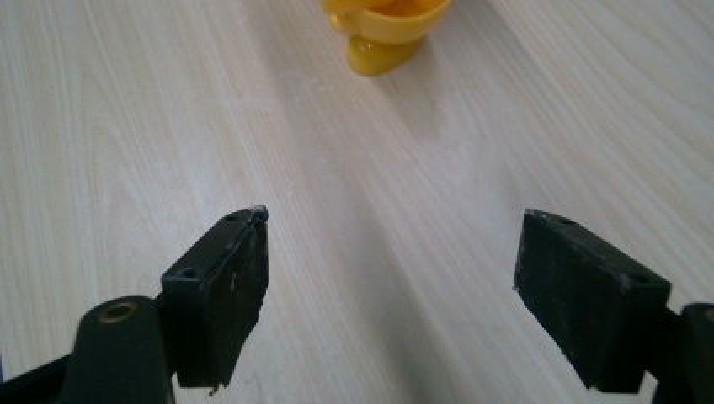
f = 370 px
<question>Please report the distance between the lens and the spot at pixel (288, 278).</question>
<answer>17.7 cm</answer>
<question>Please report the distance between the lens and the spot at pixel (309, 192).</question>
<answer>18.9 cm</answer>
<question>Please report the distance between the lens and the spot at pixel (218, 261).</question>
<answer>7.0 cm</answer>
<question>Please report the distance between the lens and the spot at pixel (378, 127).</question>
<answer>19.8 cm</answer>
